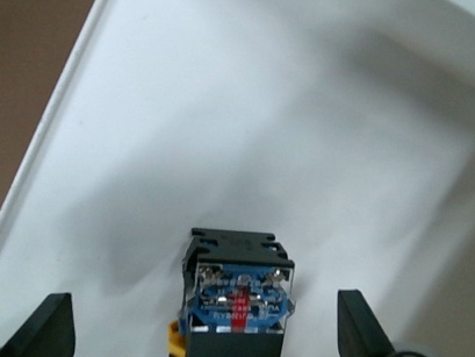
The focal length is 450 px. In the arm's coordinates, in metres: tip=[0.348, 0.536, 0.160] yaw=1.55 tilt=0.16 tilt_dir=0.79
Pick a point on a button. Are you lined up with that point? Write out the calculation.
Button: pixel (239, 302)
Where the gripper would land: (205, 299)
Error right in the image ≈ 0.011 m
Error up in the image ≈ 0.005 m
Image right, in the arm's axes = (cos(yaw), sin(yaw)) = (cos(1.55), sin(1.55)) = (0.021, 1.000)
Image up, in the arm's axes = (-sin(yaw), cos(yaw)) = (-1.000, 0.021)
Move = error right * image right + error up * image up = 0.011 * (0.021, 1.000) + 0.005 * (-1.000, 0.021) = (-0.005, 0.011) m
Target = tip + move = (0.348, 0.536) + (-0.005, 0.011) = (0.343, 0.547) m
Distance to move = sqrt((-0.005)^2 + 0.011^2) = 0.012 m
Lined up (within 0.02 m)? 0.012 < 0.02, so yes
